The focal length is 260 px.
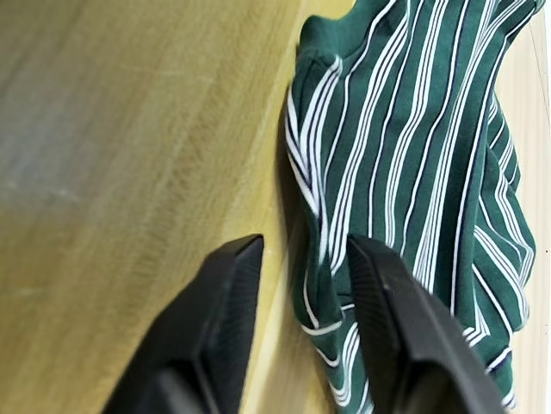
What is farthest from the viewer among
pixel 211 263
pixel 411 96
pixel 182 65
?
pixel 411 96

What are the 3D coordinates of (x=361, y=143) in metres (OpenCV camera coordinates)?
(0.046, -0.042, 0.142)

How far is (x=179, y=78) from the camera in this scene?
99mm

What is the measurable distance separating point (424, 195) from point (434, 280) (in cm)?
5.7

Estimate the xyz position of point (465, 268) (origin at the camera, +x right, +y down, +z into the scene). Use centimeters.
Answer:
(12.8, 3.2, 17.8)

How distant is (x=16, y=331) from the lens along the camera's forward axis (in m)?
0.070

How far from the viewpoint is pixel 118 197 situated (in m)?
0.086

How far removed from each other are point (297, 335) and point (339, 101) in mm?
121

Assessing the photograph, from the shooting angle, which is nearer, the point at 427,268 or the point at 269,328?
the point at 269,328

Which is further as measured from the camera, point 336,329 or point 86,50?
point 336,329

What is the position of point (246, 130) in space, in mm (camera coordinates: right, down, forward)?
(-14, -41, 118)

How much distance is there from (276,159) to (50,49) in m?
0.088

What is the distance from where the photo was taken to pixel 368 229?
0.482 ft

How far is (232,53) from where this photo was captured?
114mm

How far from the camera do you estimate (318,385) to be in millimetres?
143

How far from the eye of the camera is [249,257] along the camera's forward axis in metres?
0.079

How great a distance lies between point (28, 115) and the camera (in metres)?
0.072

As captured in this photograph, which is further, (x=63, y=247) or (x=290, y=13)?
(x=290, y=13)

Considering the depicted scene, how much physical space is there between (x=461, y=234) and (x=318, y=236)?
0.130 meters

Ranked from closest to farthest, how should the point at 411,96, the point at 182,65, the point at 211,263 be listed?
the point at 211,263 < the point at 182,65 < the point at 411,96

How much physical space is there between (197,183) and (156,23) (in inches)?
2.30

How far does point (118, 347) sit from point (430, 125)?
0.666 feet

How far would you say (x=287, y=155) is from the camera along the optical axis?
0.439ft
